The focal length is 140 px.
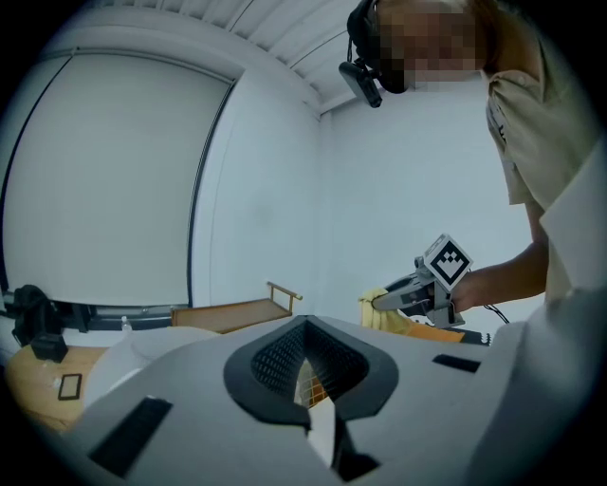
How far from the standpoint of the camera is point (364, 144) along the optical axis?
1.10 meters

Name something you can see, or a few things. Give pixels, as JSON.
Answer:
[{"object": "cloth", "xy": [374, 311]}]

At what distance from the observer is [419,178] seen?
838 millimetres

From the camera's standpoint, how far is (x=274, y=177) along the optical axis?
3.445 ft

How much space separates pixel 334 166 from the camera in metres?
1.30

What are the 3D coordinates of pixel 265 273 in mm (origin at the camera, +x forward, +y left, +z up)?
(1090, 299, -246)

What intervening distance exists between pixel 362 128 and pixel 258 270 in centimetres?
158.1

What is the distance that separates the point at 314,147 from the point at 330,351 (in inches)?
62.12

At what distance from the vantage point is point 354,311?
3.900 feet

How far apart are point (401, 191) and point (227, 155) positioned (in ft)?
4.16

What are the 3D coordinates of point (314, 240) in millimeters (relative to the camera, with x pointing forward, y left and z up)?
(1399, -110, 19)

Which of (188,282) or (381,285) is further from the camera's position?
(381,285)

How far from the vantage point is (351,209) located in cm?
121.2

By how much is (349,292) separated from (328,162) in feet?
4.19

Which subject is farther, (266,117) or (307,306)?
(307,306)

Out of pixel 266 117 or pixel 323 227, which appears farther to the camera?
pixel 323 227

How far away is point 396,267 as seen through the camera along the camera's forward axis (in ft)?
3.17

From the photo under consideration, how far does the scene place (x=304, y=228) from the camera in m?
1.31
